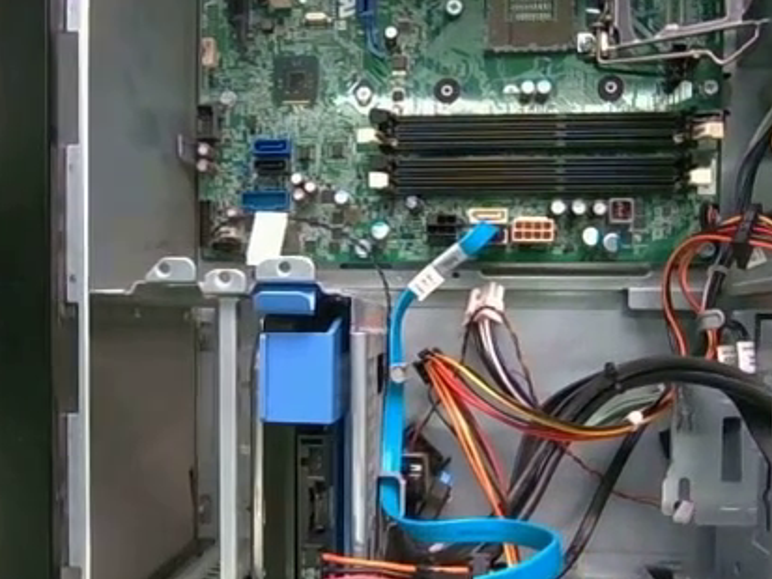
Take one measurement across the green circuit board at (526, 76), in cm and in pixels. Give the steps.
True size ≈ 24.0 cm
Endpoints: (202, 76), (720, 76)
Apparent size = 720 − 202 = 518 px
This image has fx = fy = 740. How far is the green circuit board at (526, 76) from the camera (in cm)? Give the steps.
Depth = focal length × true size / apparent size = 740 × 24.0 / 518 = 34.3 cm
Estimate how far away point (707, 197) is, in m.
0.33
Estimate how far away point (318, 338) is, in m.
0.21
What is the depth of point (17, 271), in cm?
20.5
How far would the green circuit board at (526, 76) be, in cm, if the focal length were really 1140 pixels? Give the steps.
Depth = focal length × true size / apparent size = 1140 × 24.0 / 518 = 52.8 cm
